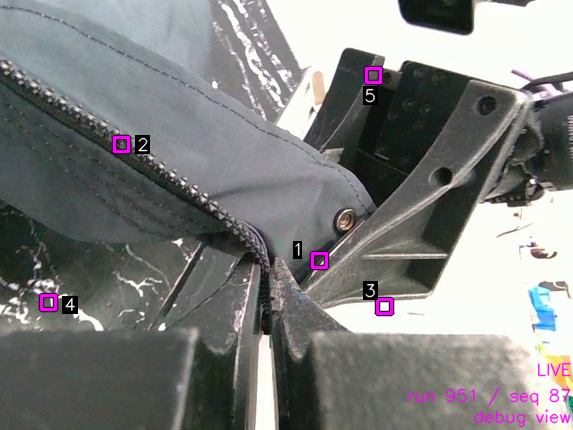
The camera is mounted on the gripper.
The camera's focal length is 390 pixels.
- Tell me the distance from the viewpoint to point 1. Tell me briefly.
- 0.155 m or so.
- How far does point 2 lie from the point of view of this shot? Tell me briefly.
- Somewhere near 0.112 m.
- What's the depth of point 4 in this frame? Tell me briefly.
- About 0.236 m from the camera.
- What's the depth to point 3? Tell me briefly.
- Approximately 0.768 m.
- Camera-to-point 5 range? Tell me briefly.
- 0.192 m or so.
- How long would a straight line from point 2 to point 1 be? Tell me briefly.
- About 0.085 m apart.
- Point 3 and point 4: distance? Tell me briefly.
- Just about 0.646 m.
